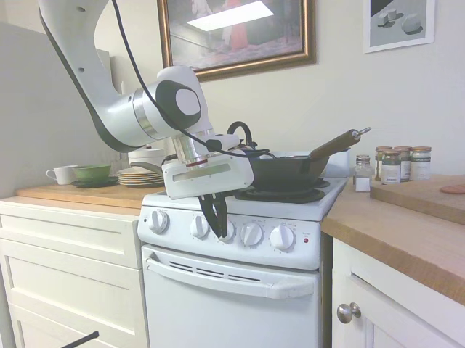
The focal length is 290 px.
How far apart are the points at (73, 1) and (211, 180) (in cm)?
35.3
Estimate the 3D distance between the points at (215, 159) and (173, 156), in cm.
11.7
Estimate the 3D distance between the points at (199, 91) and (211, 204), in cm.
22.8
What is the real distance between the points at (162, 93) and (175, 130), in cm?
6.3
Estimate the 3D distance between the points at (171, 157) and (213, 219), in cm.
16.0
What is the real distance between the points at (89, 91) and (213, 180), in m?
0.266
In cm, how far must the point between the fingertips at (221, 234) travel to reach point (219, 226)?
2.5
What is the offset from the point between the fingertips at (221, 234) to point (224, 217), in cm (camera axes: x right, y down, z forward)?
0.5, -3.8, -1.2
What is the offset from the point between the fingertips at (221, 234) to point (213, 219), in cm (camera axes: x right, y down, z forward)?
-1.8, -3.5, -1.3
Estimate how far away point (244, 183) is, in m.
0.546
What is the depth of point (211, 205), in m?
0.606
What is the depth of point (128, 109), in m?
0.471
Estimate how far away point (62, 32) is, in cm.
41.4
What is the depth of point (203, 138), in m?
0.553
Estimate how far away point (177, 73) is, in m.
0.527
